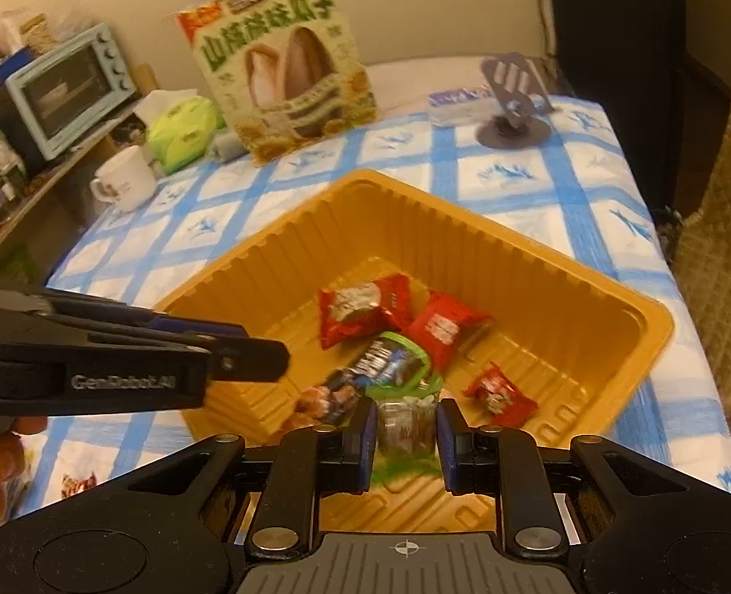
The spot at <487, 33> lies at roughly 101.4 cm from the camera.
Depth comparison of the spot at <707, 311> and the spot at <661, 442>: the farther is the spot at <707, 311>.
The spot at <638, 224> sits 32.2 cm from the camera.
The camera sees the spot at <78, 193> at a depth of 125.9 cm.
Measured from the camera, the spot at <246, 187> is 55.6 cm away.
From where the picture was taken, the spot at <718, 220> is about 63.5 cm away.
